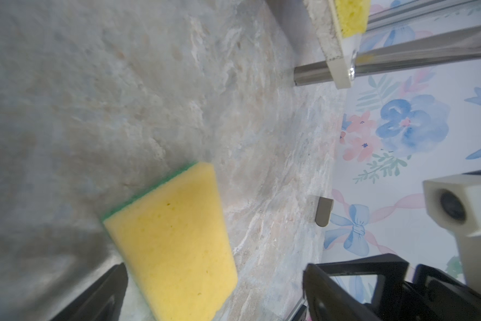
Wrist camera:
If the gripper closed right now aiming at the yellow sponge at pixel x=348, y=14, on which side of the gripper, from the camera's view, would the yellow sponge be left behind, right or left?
Right

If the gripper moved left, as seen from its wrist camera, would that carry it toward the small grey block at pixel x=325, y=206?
No

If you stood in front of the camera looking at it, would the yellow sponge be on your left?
Yes

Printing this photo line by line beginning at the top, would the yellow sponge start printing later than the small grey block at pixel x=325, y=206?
No

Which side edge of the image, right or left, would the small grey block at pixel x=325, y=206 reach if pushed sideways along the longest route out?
Left

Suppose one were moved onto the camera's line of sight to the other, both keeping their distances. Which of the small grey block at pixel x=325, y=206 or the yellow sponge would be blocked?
The small grey block

